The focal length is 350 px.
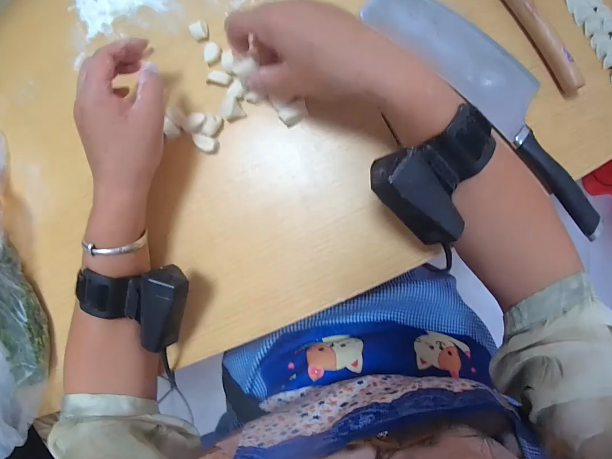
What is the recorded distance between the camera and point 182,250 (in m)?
0.295

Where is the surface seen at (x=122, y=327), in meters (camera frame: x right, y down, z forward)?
(-0.147, 0.077, 0.244)

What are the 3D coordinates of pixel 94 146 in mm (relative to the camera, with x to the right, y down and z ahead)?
(-149, -65, 214)

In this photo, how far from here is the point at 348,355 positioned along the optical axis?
0.344m

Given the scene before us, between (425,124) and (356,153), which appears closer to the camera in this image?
(425,124)

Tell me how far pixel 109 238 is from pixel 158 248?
0.226 ft

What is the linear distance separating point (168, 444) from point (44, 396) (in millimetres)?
203

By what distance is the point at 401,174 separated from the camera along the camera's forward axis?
19.2 centimetres

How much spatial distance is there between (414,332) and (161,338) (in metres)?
0.271

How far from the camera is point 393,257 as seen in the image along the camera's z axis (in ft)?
0.933

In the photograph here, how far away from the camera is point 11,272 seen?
0.291 m

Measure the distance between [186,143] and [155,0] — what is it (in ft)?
0.607

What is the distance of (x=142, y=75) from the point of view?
23.1cm

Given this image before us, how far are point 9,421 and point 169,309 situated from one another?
0.277m

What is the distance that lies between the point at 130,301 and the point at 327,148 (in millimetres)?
202

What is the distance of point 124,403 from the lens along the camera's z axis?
0.241 meters

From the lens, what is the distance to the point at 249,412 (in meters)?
0.352

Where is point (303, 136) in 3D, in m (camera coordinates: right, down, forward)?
(-0.001, -0.078, 0.287)

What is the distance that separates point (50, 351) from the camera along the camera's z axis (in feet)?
0.994
